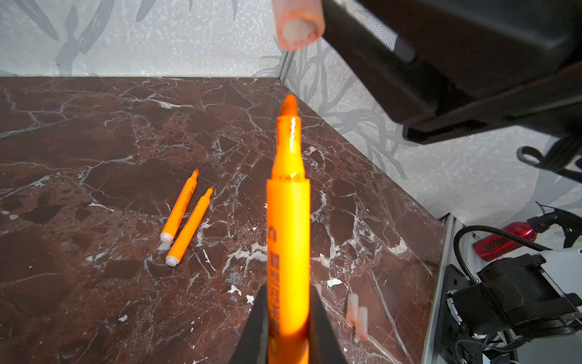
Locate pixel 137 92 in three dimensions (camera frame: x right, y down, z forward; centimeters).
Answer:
(-30.9, -16.8, 41.4)

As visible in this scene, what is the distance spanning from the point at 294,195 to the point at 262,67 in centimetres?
77.7

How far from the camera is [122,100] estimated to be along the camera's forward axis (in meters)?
0.383

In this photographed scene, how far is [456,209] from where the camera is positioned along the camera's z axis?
597mm

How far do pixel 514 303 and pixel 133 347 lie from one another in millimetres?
454

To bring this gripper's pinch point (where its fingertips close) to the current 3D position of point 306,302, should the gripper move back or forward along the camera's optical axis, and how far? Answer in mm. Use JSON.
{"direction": "back", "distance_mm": 25}

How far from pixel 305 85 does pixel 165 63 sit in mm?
462

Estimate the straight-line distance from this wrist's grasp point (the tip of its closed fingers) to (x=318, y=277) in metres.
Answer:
0.237

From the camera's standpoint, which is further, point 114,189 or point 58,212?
point 114,189

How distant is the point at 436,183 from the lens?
60.7 cm

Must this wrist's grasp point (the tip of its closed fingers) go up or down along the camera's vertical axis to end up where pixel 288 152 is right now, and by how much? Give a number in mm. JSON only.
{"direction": "up", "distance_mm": 60}

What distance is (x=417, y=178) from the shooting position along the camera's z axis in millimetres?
636

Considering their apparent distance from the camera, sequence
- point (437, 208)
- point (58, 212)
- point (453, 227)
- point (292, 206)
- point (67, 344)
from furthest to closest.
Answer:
point (437, 208)
point (453, 227)
point (58, 212)
point (67, 344)
point (292, 206)

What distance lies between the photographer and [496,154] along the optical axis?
0.510 meters

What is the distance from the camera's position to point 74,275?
0.206 meters

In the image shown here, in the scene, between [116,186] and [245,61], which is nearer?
[116,186]

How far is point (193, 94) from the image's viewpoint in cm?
48.5

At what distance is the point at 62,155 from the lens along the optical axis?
27.8cm

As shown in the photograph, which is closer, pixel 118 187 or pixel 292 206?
pixel 292 206

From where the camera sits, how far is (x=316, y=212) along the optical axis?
1.296 feet

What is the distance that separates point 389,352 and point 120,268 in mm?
355

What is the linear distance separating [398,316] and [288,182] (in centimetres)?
36.8

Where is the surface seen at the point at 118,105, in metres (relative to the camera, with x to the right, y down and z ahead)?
(-0.313, -0.129, 0.372)

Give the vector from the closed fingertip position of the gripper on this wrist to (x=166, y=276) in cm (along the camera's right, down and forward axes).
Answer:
(-14.2, 5.2, 14.2)

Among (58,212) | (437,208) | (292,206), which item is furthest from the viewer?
(437,208)

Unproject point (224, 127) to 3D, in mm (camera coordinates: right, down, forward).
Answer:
(-145, -110, 452)

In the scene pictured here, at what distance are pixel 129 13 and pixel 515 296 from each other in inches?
30.78
